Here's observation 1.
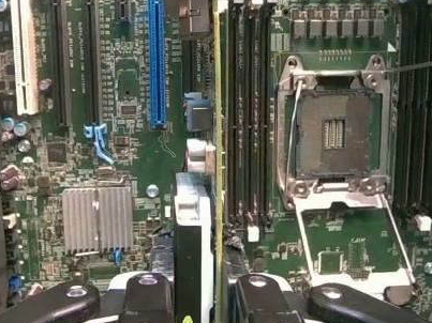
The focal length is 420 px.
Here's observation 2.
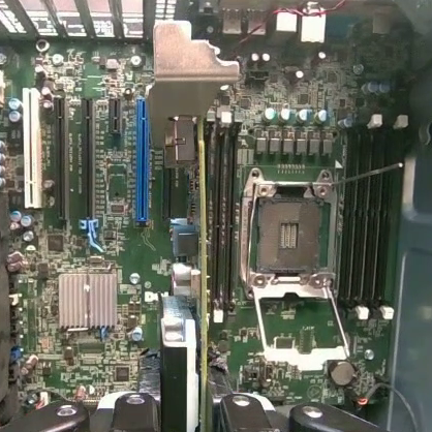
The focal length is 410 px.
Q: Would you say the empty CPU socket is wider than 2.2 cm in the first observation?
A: Yes
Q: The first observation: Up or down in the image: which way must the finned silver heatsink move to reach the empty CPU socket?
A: Up
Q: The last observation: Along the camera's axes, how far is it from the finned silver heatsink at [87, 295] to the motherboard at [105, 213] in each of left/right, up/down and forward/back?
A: 1.5 cm right, 6.4 cm up and 0.1 cm back
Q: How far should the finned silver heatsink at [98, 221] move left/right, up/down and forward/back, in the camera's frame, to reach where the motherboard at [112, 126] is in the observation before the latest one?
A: 1.1 cm right, 6.2 cm up and 0.4 cm back
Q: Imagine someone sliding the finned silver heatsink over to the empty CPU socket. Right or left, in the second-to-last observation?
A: Right
